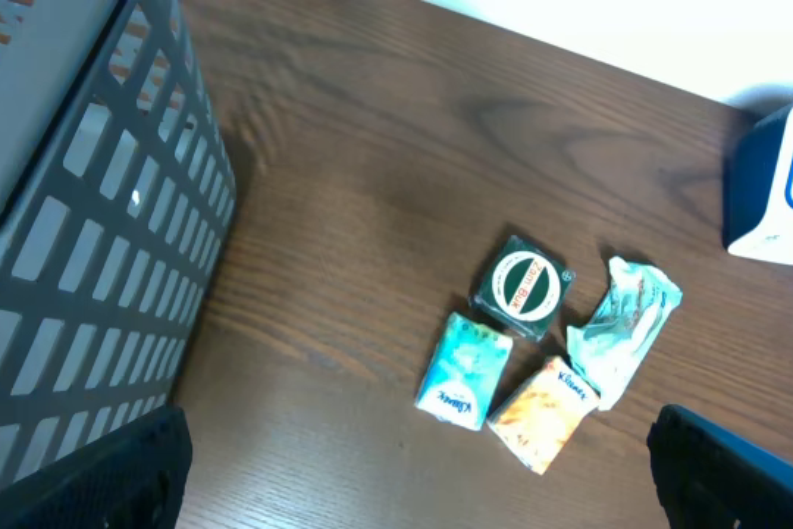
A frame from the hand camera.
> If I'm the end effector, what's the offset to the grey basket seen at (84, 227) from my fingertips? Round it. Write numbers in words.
Twelve centimetres to the left / one centimetre up / eight centimetres forward.
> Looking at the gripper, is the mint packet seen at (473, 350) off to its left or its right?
Right.
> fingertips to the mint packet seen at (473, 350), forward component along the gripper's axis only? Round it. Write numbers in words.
Twenty-two centimetres.
